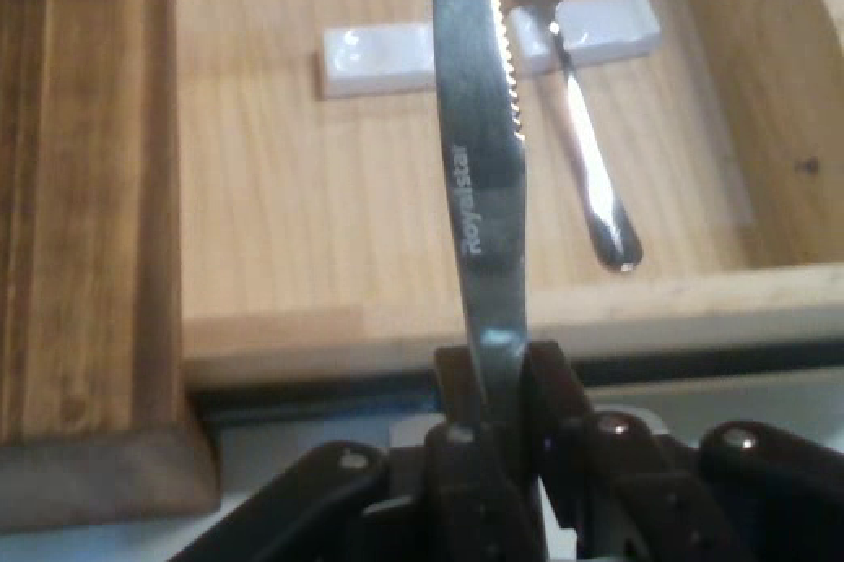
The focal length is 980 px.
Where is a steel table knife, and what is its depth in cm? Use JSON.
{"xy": [480, 132], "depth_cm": 17.3}
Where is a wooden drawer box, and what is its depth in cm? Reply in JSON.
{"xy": [317, 254], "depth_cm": 46.9}
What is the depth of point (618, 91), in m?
0.51
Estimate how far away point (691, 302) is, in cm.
36.8
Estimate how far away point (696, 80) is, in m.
0.52
